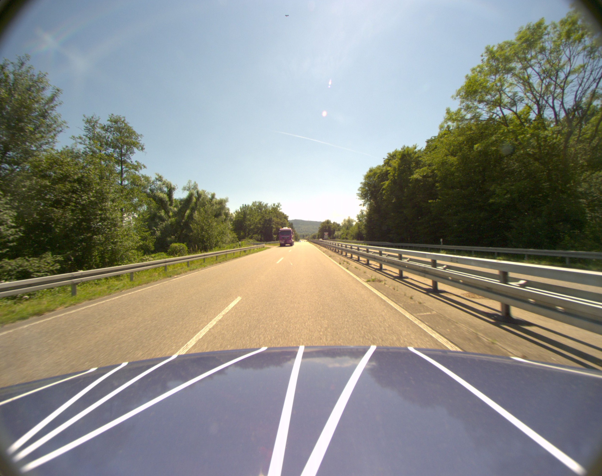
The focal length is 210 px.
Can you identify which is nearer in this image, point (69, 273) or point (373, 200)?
point (69, 273)

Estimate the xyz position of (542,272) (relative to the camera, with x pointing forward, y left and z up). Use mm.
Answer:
(9702, -11011, -1456)

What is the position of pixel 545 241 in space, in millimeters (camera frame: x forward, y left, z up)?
(13942, -16075, -81)

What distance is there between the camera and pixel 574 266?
39.0 ft

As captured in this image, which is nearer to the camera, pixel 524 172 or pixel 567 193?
pixel 524 172

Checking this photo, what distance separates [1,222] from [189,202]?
44206 mm

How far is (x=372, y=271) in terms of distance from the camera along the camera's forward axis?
33.0 feet

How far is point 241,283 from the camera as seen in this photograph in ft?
27.0

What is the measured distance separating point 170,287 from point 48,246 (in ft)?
16.9

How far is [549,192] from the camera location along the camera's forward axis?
16.3m

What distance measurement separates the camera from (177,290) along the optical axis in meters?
7.33

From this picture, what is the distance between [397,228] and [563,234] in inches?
842

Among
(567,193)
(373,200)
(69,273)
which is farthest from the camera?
(373,200)

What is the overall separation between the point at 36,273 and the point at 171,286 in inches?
191

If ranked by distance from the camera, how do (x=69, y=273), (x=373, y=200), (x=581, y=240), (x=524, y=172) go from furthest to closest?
1. (x=373, y=200)
2. (x=524, y=172)
3. (x=581, y=240)
4. (x=69, y=273)

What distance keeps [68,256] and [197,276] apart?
15.0ft

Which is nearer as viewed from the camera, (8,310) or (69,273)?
(8,310)

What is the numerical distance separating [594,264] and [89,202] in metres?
24.4

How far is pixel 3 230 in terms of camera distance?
21.8ft

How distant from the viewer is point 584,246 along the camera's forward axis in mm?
11510

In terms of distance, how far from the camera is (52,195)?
26.6 ft

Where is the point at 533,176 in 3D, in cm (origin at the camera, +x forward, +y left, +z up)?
(1575, -1726, 472)

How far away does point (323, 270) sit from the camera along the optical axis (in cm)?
1068
